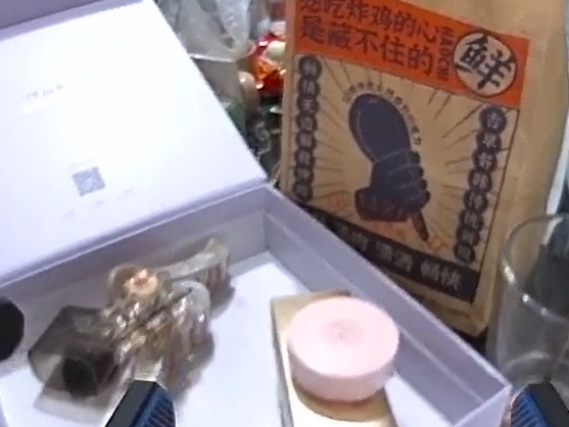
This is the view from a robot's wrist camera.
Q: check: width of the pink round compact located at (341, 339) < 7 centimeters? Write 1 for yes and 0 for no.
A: 1
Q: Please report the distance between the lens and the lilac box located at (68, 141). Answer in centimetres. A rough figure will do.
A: 39 centimeters
